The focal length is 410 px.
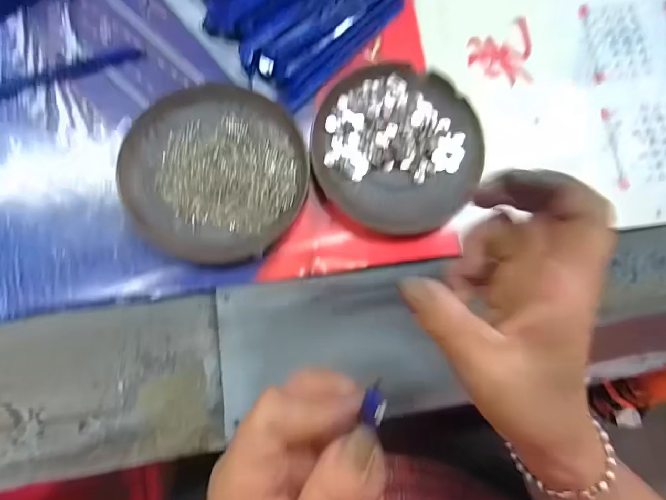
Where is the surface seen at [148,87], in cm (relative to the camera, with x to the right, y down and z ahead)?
(-12.7, -11.2, 28.2)

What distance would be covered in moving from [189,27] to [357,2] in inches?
4.72

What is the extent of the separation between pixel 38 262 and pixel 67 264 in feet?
0.059

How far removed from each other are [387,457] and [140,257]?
253 mm

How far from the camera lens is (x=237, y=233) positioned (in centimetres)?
26.6

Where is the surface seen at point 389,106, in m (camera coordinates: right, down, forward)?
(0.039, -0.098, 0.280)

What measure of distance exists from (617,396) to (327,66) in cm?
81.3

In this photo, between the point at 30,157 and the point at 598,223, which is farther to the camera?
the point at 30,157

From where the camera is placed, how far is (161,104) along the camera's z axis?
0.895 feet

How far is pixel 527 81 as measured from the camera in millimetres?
306

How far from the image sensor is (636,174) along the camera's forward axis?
29.8 cm

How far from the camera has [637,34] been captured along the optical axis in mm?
315

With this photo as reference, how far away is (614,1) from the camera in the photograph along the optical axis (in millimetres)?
315

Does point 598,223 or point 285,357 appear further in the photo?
point 285,357

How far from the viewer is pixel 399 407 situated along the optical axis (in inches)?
10.03

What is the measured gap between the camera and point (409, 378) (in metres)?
0.256

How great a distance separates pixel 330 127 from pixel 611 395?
79.8 centimetres

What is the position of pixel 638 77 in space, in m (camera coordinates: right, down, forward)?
(0.230, -0.130, 0.309)

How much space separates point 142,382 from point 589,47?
0.398 m

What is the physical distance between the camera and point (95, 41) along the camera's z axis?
0.285 meters

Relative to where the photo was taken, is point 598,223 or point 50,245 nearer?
point 598,223
